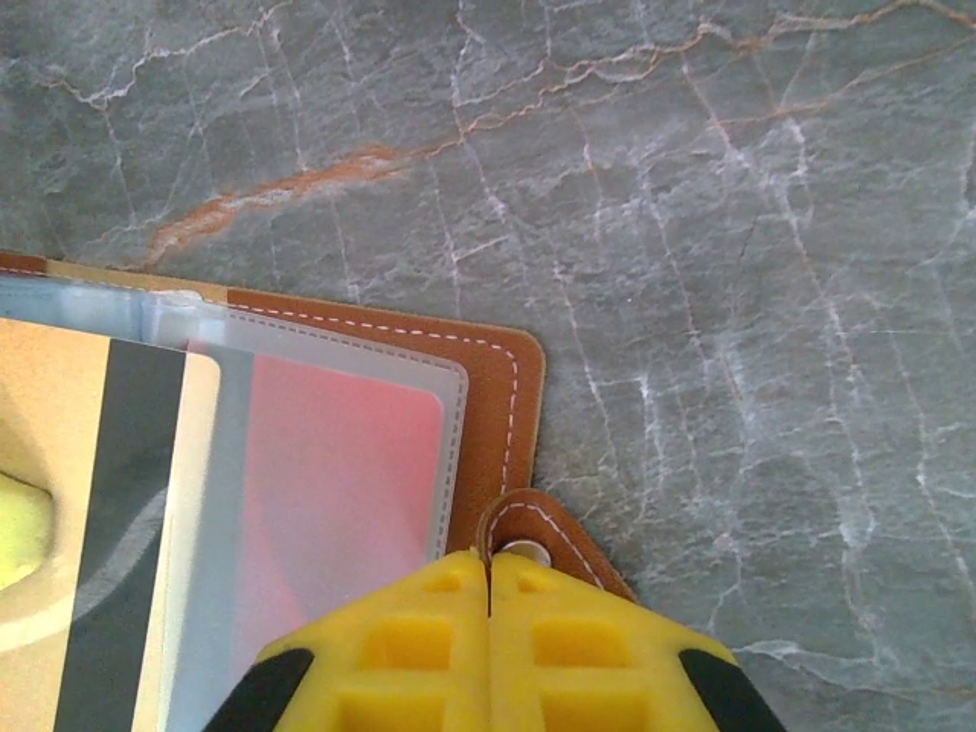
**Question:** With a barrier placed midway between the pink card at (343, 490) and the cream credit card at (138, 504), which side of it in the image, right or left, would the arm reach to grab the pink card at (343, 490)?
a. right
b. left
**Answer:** a

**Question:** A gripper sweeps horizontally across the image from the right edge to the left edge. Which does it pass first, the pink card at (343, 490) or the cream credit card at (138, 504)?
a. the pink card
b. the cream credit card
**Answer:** a

